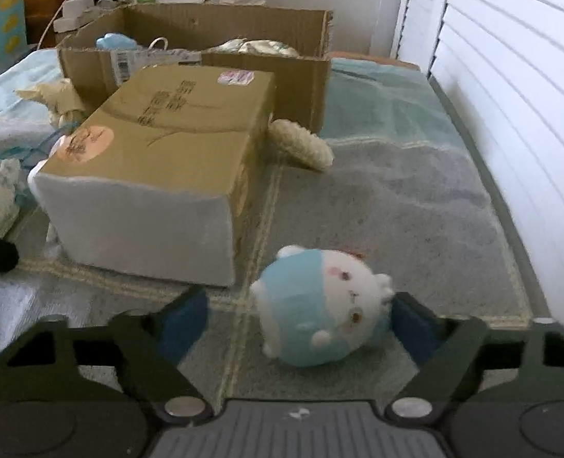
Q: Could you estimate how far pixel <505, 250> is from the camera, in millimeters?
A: 212 millimeters
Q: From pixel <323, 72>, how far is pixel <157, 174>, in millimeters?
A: 157 millimeters
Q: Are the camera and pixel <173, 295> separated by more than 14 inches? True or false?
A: false
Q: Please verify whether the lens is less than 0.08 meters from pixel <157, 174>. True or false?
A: false
